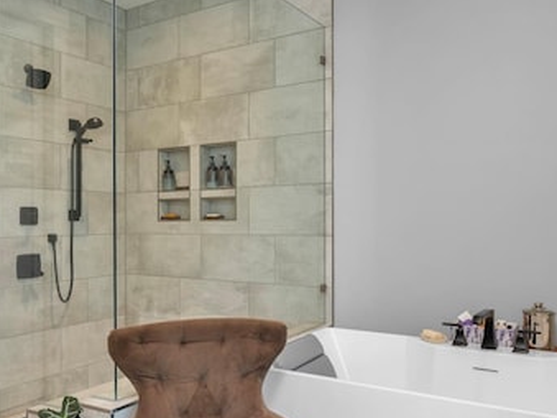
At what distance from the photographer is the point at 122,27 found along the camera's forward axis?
204cm

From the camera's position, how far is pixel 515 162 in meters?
2.48

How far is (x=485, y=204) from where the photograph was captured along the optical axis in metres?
2.55

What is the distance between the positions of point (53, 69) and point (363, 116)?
5.24ft

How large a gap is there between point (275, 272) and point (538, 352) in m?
1.34

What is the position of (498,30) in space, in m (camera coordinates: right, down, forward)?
(1.10, -0.89, 2.54)

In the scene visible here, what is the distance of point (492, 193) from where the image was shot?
8.32ft

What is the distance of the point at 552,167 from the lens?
7.81ft

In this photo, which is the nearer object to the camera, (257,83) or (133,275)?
(133,275)

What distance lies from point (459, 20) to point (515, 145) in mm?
721

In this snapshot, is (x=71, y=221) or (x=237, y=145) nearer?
(x=71, y=221)

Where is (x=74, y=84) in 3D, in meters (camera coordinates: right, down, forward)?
(-0.80, -0.49, 2.12)

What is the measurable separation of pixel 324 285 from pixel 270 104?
108cm

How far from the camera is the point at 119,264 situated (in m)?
1.96

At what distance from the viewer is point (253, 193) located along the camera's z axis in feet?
8.93

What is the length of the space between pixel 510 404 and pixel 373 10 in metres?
2.17

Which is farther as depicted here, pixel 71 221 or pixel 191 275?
pixel 191 275

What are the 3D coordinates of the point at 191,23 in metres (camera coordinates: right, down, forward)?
(-0.41, -0.88, 2.55)

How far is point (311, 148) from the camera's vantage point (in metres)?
2.98

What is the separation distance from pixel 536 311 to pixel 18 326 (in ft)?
7.45

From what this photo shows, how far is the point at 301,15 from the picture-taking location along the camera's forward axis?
301 cm
